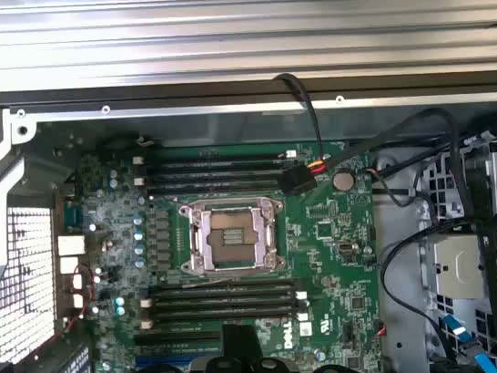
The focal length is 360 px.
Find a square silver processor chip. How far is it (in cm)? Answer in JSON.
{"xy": [233, 242], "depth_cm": 35.8}
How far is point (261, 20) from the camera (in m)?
0.380
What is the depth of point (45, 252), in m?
0.310
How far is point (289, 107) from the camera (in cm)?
21.2
